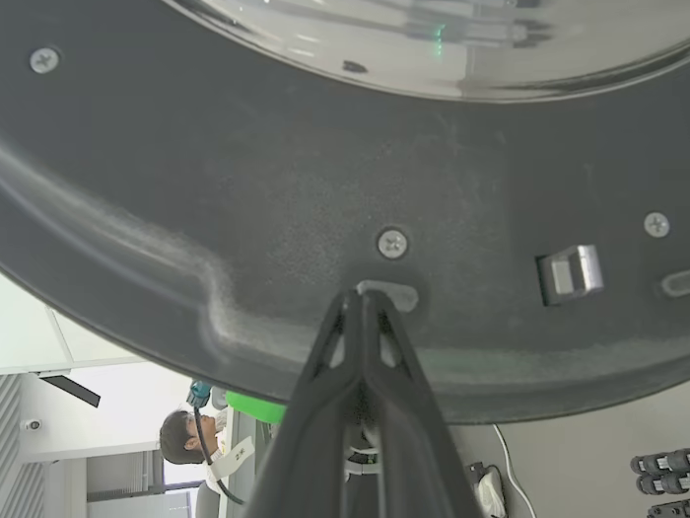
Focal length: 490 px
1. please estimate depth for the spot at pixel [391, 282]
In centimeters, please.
14.8 cm
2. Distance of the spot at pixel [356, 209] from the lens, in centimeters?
15.6 cm
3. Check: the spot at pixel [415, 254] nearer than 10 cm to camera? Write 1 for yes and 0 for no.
0
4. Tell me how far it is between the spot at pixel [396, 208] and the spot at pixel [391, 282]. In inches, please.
1.0 in
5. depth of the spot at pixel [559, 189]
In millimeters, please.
165 mm
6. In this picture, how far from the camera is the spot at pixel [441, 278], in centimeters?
15.0 cm
